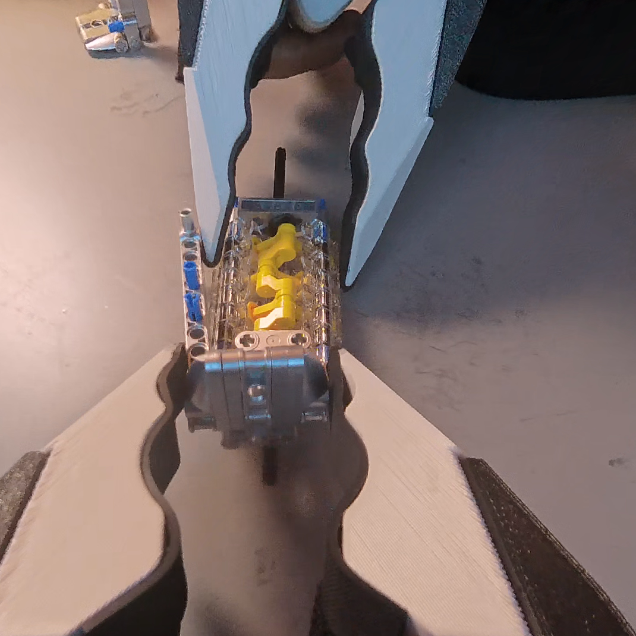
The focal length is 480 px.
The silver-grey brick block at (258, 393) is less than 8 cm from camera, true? No.
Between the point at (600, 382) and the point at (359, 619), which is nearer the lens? The point at (359, 619).
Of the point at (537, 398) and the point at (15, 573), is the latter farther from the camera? No.
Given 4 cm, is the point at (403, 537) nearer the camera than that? No.
